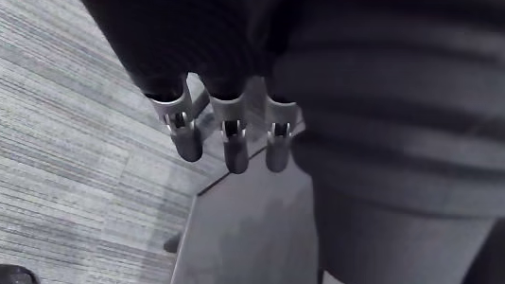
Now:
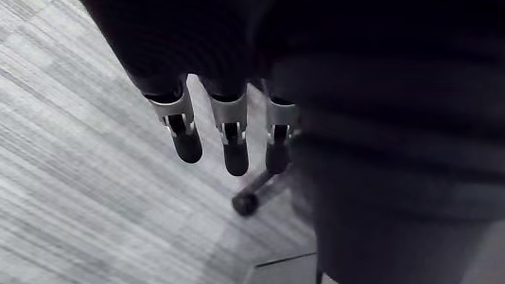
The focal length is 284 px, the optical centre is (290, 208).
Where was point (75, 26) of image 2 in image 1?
out of view
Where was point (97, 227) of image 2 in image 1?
[21, 189]
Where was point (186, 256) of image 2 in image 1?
[135, 203]
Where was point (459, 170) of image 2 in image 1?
on the gripper
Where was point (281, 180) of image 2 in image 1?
hidden
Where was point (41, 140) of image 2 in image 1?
out of view
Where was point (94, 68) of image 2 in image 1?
out of view
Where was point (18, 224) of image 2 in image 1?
out of view
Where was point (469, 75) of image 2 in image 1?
on the gripper
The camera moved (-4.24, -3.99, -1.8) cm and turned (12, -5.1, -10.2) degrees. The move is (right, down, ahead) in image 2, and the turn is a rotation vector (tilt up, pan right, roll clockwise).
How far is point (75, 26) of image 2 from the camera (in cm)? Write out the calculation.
Same point in image 1: out of view, so can't triangulate
Depth by eye ≈ 60.0 cm
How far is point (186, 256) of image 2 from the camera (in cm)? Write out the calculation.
Same point in image 1: (135, 203)
Lens distortion: small
Corrected for the turn = (135, 203) rotated by (-12, 5.1, 10.2) degrees = (163, 237)
Parallax in x = 163 - 186 = -23 px
Pixels from centre = 163 - 290 = -127 px
Depth = (focal length · move right - pixels from centre · move ahead) / parallax = (284 · (-4.24) - (-127) · (-1.8)) / (-23) = (-1204.16 - 228.6) / (-23) = -1432.76 / (-23) = 62.3 cm
